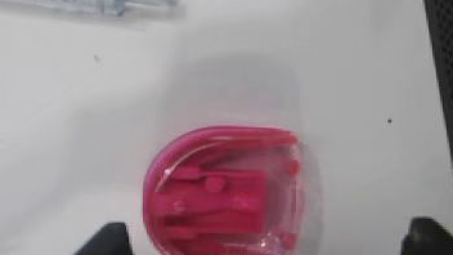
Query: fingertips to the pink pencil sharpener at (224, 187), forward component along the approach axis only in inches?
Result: About 1.4 inches
